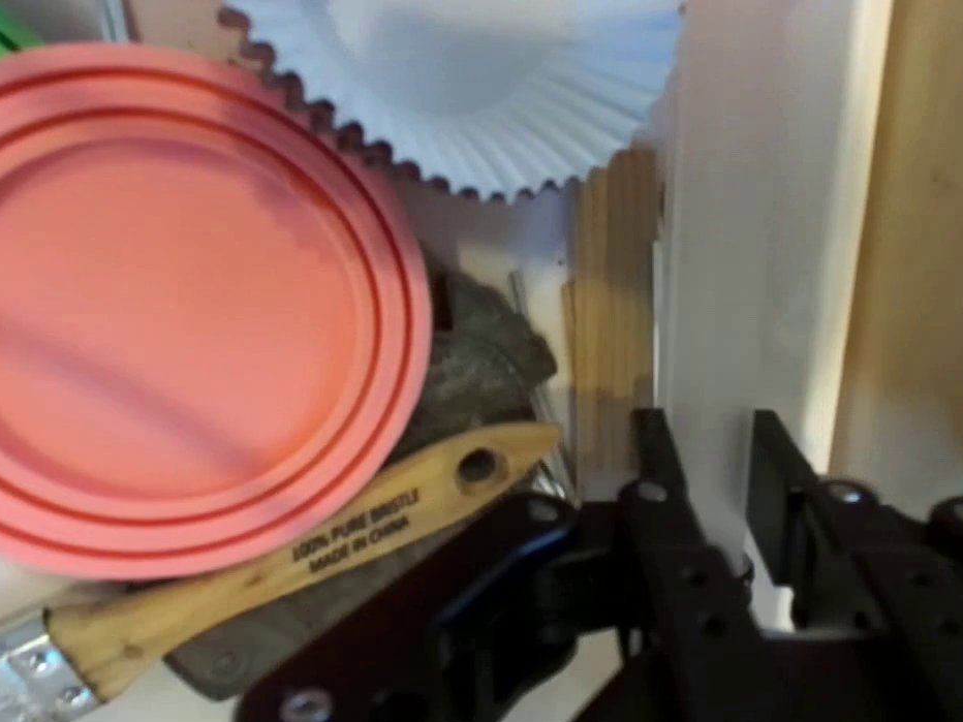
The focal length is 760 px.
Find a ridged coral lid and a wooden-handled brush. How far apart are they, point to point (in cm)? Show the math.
Ridged coral lid: at (154, 310), depth: about 13.8 cm
Wooden-handled brush: at (309, 562), depth: about 15.4 cm
Offset in the image plane: about 5.5 cm
Depth offset = 15.4 - 13.8 = 1.6 cm
Distance = sqrt(offset in the image plane^2 + depth offset^2) = sqrt(5.5^2 + 1.6^2) = 5.7 cm
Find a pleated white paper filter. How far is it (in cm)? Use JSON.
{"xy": [476, 113], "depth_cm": 14.6}
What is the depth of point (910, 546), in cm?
10.5
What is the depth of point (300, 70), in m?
0.111
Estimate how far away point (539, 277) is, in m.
0.185
